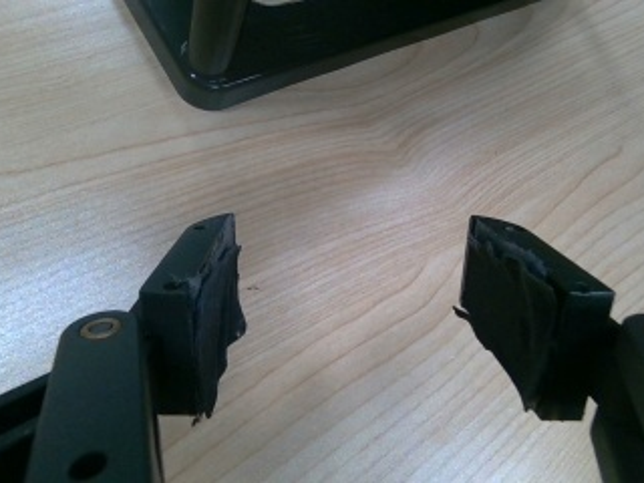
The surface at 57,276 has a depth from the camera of 5.0 inches.
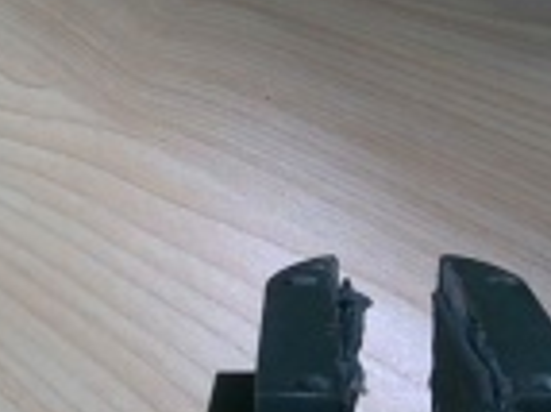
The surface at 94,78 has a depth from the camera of 10.2 inches.
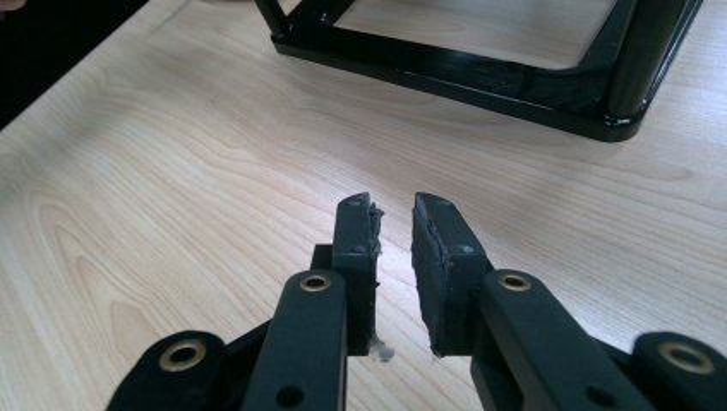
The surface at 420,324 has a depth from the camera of 6.7 inches.
